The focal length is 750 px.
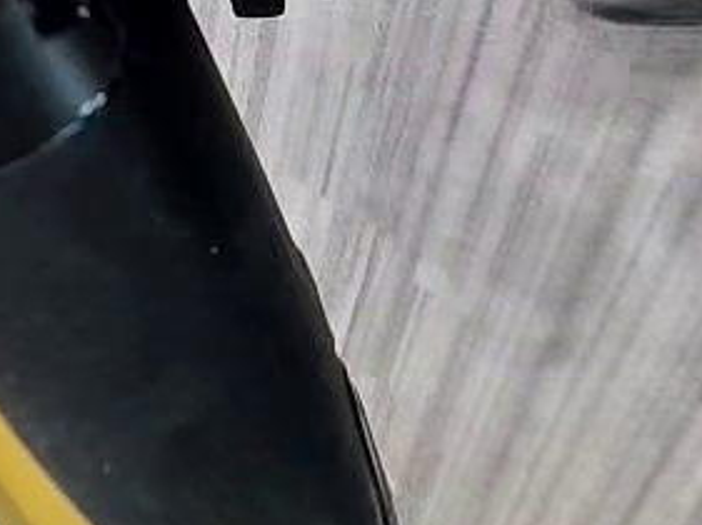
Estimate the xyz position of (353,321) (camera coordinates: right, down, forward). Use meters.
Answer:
(0.001, 0.067, 0.894)

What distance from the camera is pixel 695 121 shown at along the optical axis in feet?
2.03

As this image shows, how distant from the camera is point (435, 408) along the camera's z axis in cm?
85.5

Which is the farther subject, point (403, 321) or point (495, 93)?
point (403, 321)

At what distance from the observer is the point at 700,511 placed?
714 millimetres

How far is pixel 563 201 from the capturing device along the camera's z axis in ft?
2.30

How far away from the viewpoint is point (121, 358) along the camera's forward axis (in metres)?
0.07

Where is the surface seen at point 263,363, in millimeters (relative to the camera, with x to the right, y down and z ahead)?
(-9, 10, 73)

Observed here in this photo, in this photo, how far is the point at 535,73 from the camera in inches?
26.76

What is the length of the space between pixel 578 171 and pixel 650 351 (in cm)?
16.8

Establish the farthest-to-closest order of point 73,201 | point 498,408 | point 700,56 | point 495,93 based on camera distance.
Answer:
point 498,408, point 495,93, point 700,56, point 73,201

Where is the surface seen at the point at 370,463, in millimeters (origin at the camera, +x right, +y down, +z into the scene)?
(2, 24, 94)

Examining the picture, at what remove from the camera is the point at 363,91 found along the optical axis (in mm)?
791

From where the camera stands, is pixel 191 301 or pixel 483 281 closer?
pixel 191 301

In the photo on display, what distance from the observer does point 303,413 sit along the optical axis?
79mm

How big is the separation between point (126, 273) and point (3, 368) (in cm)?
1.5

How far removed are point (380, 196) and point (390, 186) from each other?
1.8cm

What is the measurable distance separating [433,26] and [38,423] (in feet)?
2.31

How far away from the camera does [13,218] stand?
0.189ft

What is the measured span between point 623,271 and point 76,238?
0.68 m

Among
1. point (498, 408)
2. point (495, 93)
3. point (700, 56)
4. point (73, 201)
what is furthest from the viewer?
point (498, 408)

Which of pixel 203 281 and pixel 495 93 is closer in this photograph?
pixel 203 281
